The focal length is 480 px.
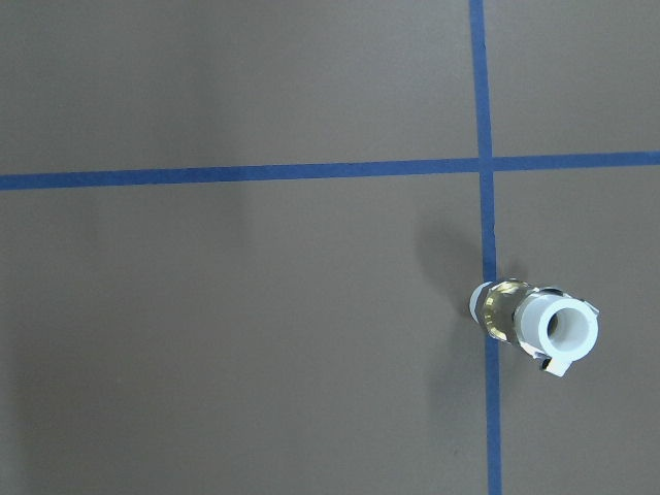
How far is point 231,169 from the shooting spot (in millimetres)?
329

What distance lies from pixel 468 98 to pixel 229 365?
25.2cm

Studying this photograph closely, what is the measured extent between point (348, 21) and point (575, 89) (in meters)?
0.170

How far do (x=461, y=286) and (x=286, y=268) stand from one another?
126mm

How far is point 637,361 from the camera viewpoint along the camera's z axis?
0.353 m

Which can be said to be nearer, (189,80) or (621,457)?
(189,80)

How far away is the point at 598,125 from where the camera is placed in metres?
0.345

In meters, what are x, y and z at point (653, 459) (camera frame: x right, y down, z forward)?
(0.243, 0.158, 0.357)

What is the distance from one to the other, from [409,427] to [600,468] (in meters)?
0.149

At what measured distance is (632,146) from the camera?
347 millimetres

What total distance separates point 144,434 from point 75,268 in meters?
0.124

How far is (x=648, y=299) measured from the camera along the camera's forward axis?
352 millimetres

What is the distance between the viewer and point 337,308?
337 mm

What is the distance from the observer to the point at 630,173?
0.348 m

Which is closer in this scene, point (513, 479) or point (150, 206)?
point (150, 206)

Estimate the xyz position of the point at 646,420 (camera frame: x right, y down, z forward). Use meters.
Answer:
(0.236, 0.127, 0.355)

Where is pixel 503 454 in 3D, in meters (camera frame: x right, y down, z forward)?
(0.127, 0.150, 0.349)

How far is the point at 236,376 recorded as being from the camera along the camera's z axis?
335mm

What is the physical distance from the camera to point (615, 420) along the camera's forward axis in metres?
0.354
